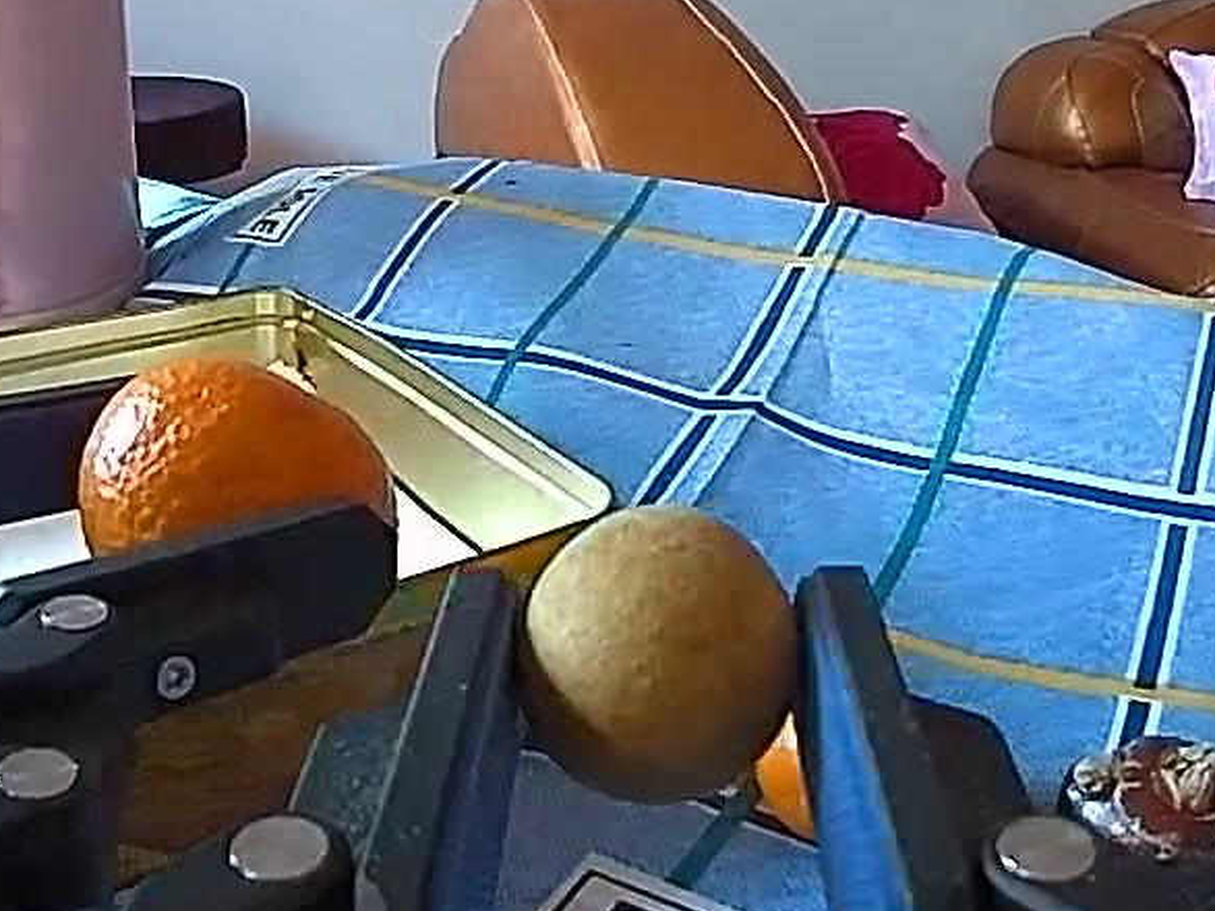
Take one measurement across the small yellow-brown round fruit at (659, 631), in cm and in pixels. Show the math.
Actual span ≈ 2.7 cm
Opposite edges: (659, 508), (659, 800)
Span in pixels = 800 - 508 = 292 px
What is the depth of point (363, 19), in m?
2.52
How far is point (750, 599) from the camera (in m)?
0.11
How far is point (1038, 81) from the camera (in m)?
2.61
